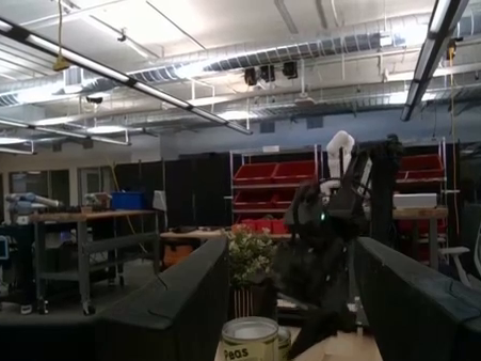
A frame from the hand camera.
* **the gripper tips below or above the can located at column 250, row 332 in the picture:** above
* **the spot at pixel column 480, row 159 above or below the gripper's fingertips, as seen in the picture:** above
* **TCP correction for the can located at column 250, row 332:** left by 1.2 in / down by 8.9 in
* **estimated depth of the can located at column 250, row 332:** 15.5 in
